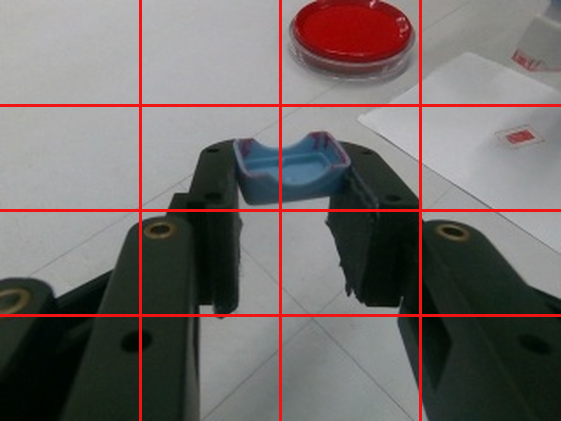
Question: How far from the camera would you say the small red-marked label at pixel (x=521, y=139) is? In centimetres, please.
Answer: 20.9 cm

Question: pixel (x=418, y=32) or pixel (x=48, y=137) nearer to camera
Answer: pixel (x=48, y=137)

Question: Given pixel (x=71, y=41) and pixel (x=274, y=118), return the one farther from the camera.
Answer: pixel (x=71, y=41)

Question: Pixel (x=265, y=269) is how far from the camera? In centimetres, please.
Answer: 16.0 cm

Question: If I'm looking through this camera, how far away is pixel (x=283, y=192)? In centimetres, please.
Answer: 7.9 cm

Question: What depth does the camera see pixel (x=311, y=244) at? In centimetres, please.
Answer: 16.7 cm

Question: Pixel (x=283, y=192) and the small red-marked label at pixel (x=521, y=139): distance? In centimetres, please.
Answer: 18.5 cm

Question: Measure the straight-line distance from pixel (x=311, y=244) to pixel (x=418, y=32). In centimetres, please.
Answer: 19.3 cm

